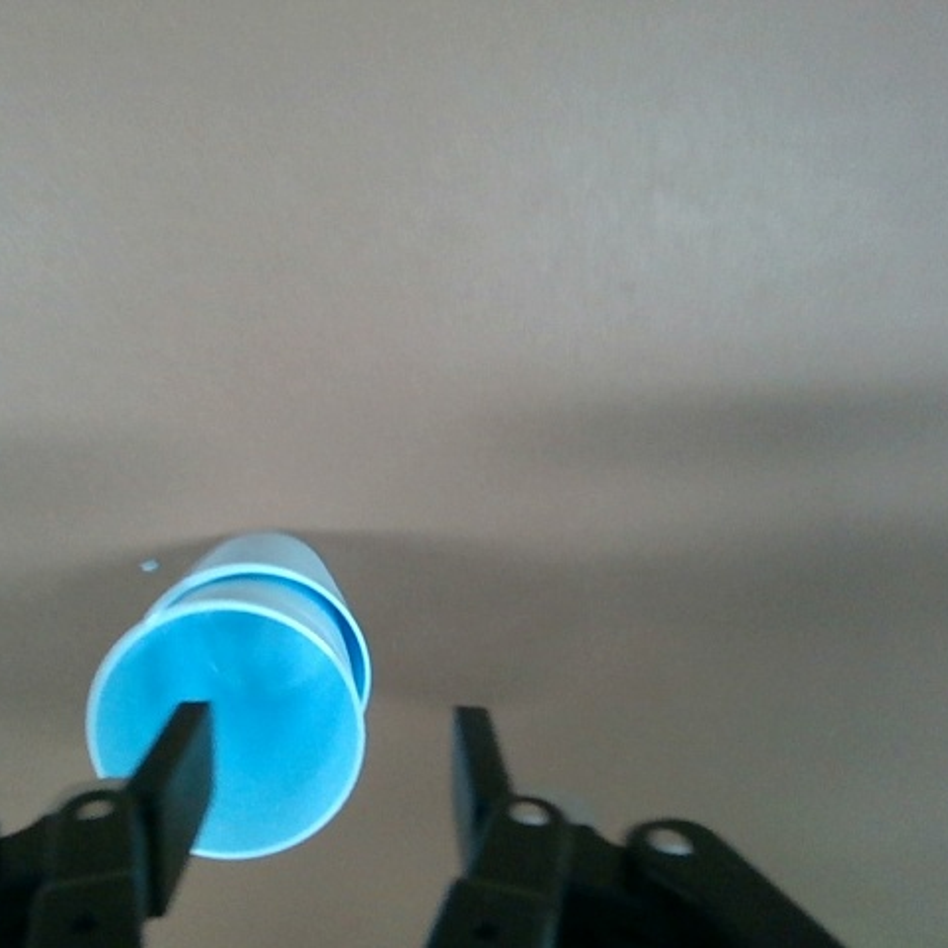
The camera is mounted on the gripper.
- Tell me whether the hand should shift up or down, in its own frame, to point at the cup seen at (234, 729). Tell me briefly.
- It's down.
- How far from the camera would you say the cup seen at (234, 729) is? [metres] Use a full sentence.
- From the viewpoint of this photo, the cup seen at (234, 729) is 0.271 metres away.
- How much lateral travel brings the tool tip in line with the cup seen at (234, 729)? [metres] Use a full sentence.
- The left-right offset of the cup seen at (234, 729) with respect to the end effector is 0.042 metres to the left.
